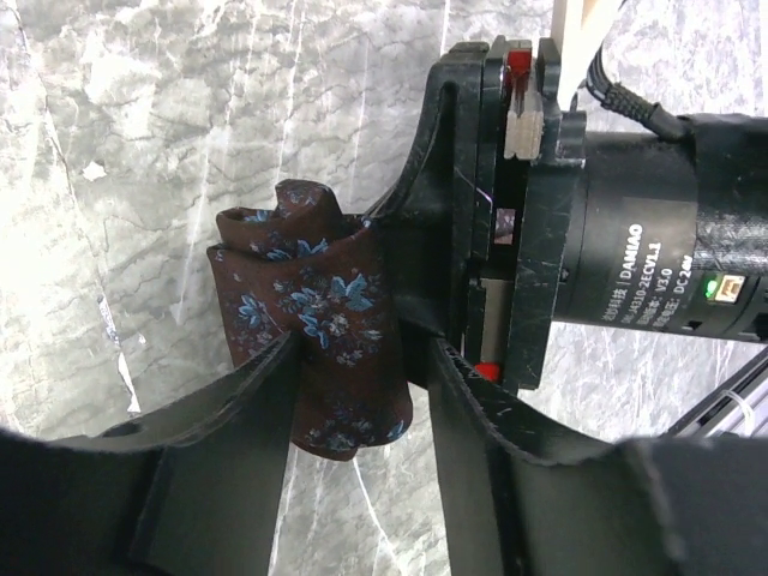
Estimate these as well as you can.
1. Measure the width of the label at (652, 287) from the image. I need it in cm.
1.8 centimeters
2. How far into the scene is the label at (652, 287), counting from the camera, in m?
0.117 meters
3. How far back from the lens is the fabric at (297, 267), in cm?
13.6 centimeters
